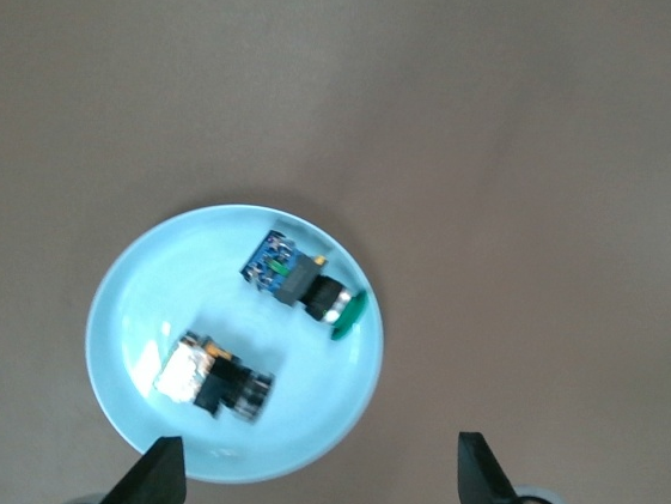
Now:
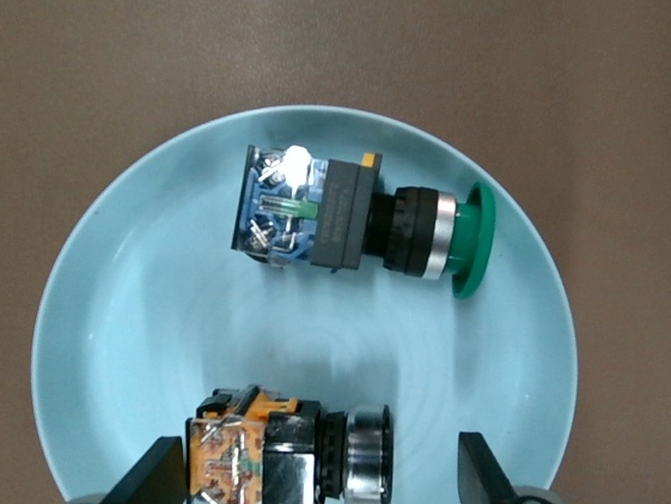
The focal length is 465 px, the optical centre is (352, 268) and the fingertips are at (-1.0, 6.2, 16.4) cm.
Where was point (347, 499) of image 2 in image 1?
[236, 411]
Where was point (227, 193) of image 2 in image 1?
[243, 234]
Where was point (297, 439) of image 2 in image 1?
[225, 373]
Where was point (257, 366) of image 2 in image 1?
[215, 327]
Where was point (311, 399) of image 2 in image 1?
[236, 355]
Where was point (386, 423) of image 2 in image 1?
[269, 382]
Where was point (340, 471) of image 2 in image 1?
[238, 395]
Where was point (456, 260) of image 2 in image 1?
[338, 322]
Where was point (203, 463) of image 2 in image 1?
[174, 365]
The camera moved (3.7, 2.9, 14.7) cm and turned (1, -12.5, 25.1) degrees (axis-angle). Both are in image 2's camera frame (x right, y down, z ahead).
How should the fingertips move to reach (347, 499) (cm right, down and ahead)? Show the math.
Same point in image 1: (236, 411)
Lens distortion: small
With the camera's turn undone = (236, 411) rotated by (-1, 12.5, -25.1) degrees = (408, 431)
Parallax in y = 431 - 499 = -68 px
Pixels from centre = 431 - 268 = 163 px
Depth = (focal length · move down - pixels from centre · move ahead) / parallax = (465 · 2.9 - 163 · 14.7) / (-68) = (1348.5 - 2396.1) / (-68) = -1047.6 / (-68) = 15.4 cm
Right of the camera = (x - centre x) · depth / focal length = (347 - 352) · 15.4 / 465 = -0.2 cm
Down from the camera = (y - centre y) · depth / focal length = (499 - 268) · 15.4 / 465 = 7.7 cm
From the fingertips = (right, down, depth) - fingertips = (-0.2, 7.7, 15.4) - (-1.0, 6.2, 16.4) = (0.8, 1.5, -1.0) cm
Between the fingers? maybe
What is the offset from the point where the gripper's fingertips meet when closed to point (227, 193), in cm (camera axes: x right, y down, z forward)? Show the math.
Same point in image 1: (243, 234)
Lens distortion: small
With the camera's turn undone = (243, 234) rotated by (-1, 12.5, -25.1) degrees = (341, 269)
Parallax in x = 341 - 227 = 114 px
Pixels from centre = 341 - 352 = -11 px
Depth = (focal length · move right - pixels from centre · move ahead) / parallax = (465 · 3.7 - (-11) · 14.7) / 114 = (1720.5 - (-161.7)) / 114 = 1882.2 / 114 = 16.5 cm
Right of the camera = (x - centre x) · depth / focal length = (227 - 352) · 16.5 / 465 = -4.4 cm
Down from the camera = (y - centre y) · depth / focal length = (193 - 268) · 16.5 / 465 = -2.7 cm
From the fingertips = (right, down, depth) - fingertips = (-4.4, -2.7, 16.5) - (-1.0, 6.2, 16.4) = (-3.4, -8.9, 0.1) cm
Between the fingers? no
